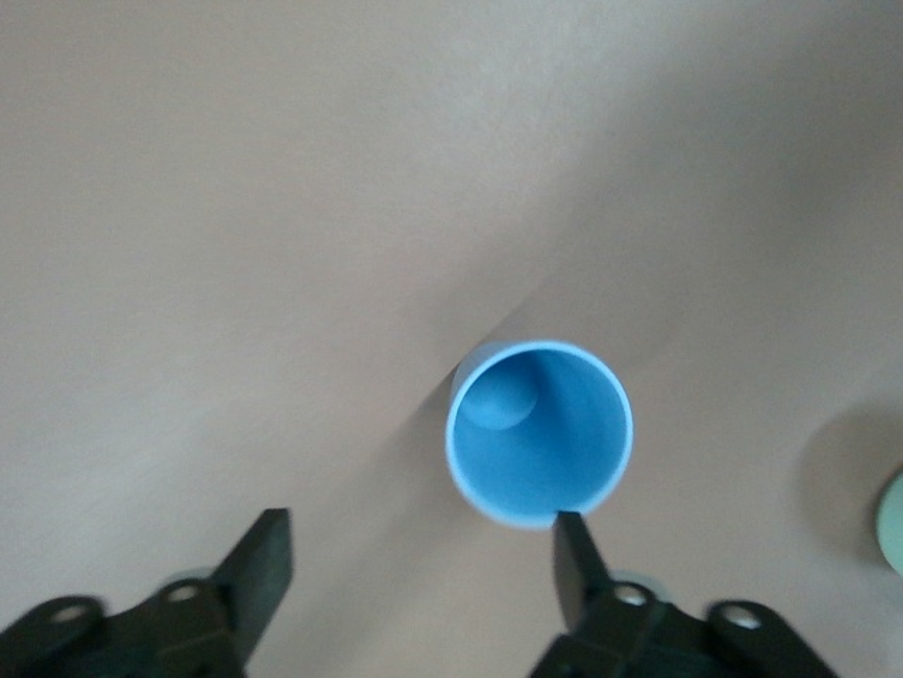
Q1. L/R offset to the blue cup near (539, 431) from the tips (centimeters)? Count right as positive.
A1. 5.9

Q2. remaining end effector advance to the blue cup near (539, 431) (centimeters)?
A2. 15.4

